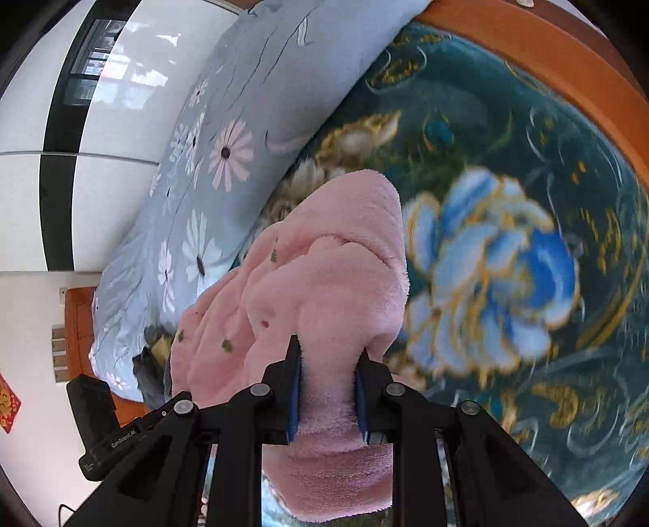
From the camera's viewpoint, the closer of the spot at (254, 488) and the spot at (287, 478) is the spot at (254, 488).
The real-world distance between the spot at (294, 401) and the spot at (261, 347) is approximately 5 centimeters.
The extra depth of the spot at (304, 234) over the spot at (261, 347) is 2 centimeters.
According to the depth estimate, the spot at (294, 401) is 8 centimeters from the camera.
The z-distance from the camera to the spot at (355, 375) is 10 centimeters.
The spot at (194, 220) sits 45 centimeters from the camera.
